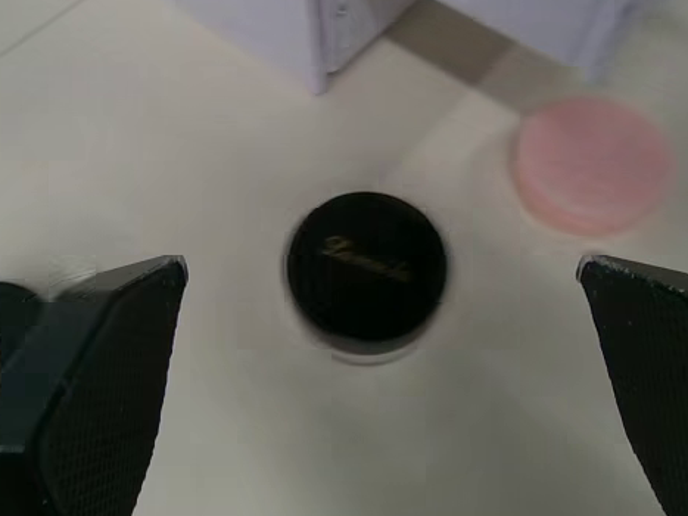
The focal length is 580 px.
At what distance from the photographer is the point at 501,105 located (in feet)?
0.76

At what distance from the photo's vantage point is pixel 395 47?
0.812 feet

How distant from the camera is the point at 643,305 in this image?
0.08 metres

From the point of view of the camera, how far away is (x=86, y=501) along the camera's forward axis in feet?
0.21

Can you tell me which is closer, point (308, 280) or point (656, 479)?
point (656, 479)

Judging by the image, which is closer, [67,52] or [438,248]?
[438,248]

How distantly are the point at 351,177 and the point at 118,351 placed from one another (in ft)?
0.52

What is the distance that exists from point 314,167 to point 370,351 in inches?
3.18

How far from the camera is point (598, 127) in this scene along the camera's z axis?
214 mm

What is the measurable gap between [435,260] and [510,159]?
2.63 inches

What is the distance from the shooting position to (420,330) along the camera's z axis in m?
0.17

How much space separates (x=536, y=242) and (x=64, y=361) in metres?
0.17

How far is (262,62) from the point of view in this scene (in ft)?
0.81

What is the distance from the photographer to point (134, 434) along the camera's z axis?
76 millimetres

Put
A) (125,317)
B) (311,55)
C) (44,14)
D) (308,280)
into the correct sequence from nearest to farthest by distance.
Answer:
(125,317) → (308,280) → (311,55) → (44,14)

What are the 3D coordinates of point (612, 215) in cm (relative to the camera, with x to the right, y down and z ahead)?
(9.2, -1.5, 20.1)

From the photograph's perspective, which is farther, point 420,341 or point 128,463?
point 420,341

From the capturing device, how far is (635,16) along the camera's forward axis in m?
0.15

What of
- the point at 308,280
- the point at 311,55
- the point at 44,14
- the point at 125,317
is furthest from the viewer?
the point at 44,14

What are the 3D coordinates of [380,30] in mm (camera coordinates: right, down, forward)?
(16, -100, 250)

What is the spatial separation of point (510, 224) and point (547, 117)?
44 millimetres

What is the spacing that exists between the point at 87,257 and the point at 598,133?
192mm

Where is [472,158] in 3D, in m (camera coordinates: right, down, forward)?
(0.049, -0.038, 0.221)
